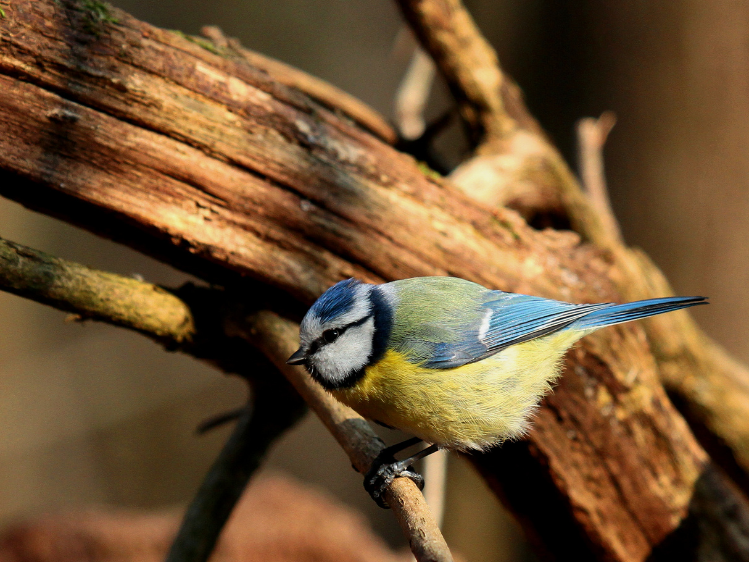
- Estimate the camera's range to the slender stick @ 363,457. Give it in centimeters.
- 24.7 centimeters
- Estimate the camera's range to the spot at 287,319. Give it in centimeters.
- 28.9 centimeters
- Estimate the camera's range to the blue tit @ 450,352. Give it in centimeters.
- 27.2 centimeters
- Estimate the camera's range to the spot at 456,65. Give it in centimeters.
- 36.6 centimeters
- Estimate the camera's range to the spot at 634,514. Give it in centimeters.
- 31.3 centimeters
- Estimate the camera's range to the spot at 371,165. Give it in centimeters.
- 29.3 centimeters
